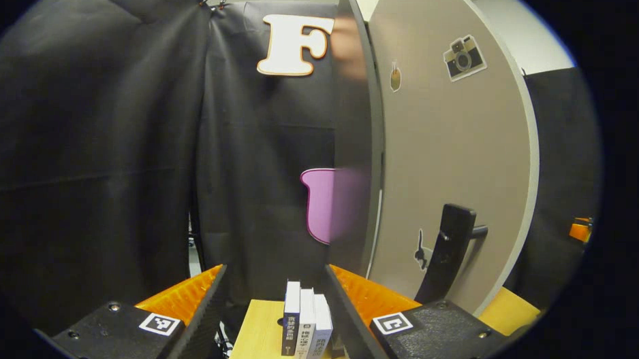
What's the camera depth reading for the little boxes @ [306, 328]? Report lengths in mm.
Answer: 381 millimeters or so.
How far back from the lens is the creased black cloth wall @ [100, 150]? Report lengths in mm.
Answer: Roughly 223 millimeters from the viewpoint.
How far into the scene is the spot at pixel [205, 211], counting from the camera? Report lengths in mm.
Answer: I'd estimate 565 millimeters.
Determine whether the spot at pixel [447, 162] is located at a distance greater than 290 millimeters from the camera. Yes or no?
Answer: No.
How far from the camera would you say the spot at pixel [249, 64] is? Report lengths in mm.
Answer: 575 millimeters from the camera.
